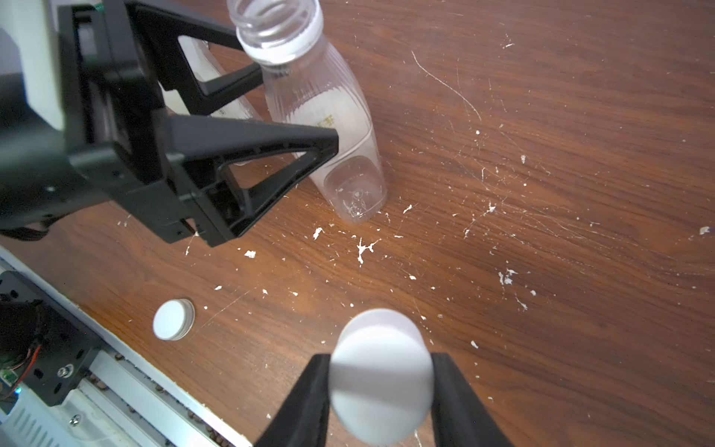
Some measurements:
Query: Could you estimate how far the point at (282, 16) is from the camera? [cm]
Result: Looks like 11.7 cm.
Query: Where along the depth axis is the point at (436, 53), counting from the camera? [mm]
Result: It's about 363 mm away.
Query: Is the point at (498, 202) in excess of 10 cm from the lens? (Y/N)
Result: Y
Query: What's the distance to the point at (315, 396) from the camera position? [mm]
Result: The point at (315, 396) sits about 71 mm away.
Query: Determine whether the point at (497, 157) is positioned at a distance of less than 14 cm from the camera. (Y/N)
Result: N
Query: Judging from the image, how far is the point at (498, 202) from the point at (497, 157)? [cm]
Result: I'd say 5.6 cm.
